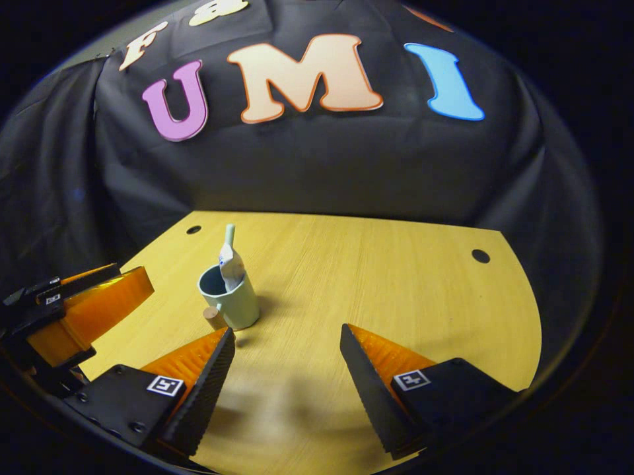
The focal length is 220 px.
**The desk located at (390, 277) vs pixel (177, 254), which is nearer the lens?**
desk located at (390, 277)

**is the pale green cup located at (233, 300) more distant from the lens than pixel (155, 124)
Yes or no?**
no

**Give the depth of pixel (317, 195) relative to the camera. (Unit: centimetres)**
61.0

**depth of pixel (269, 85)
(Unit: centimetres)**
40.2

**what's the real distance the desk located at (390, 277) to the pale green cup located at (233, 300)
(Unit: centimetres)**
29.9

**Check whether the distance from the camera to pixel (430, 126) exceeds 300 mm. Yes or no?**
yes

